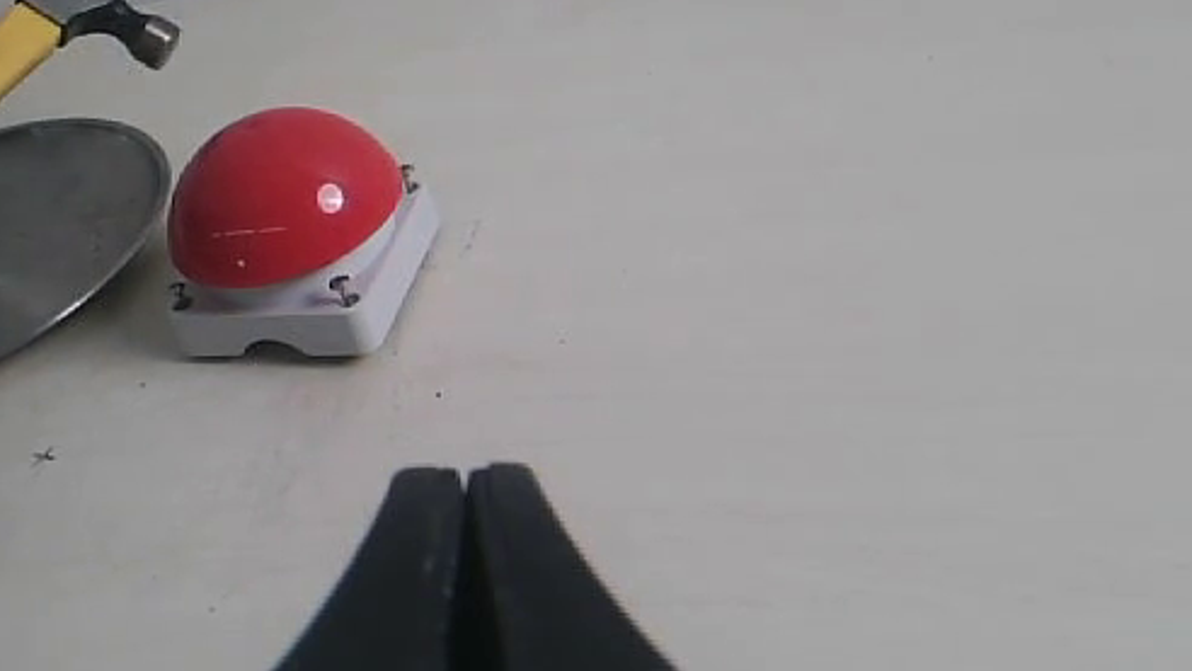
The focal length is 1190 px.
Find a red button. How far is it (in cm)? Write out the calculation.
Position in the image: (291, 185)
Edges: (169, 231), (392, 157)
Size in pixels = √((392 − 169)² + (231 − 157)²) = 235 px
True size ≈ 9.0 cm
Distance = focal length × true size ÷ size in pixels = 1190 × 9.0 ÷ 235 = 45.6 cm
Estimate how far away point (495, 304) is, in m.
0.452
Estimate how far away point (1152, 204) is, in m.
0.409
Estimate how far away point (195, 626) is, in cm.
36.2
